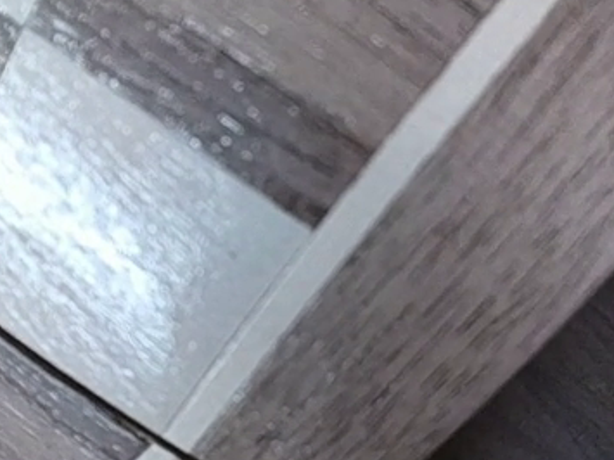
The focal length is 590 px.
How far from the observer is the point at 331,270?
4.9 cm

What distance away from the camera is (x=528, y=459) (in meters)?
0.084

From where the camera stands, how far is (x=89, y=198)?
4.9cm

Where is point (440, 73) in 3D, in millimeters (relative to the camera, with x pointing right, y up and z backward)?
(10, 12, -42)

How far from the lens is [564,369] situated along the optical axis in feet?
0.255

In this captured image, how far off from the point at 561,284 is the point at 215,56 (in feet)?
0.112

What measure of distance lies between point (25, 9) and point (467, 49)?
36 millimetres

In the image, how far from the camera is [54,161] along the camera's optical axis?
49 mm

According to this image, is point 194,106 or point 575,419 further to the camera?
point 575,419

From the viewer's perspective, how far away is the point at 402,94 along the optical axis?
0.141 feet

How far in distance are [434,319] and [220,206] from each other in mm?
20

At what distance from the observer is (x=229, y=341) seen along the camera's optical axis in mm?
52

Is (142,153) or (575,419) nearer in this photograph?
(142,153)

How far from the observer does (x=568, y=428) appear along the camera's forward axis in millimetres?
81

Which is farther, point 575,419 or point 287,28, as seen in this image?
point 575,419

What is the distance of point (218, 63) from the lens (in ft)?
0.144

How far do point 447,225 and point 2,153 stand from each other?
40mm

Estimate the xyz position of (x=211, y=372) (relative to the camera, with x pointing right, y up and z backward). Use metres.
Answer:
(-0.009, -0.013, -0.054)

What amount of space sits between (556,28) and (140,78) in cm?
3.2

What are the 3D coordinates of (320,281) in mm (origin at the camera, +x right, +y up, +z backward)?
(1, -4, -49)

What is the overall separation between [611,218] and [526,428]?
0.165 feet
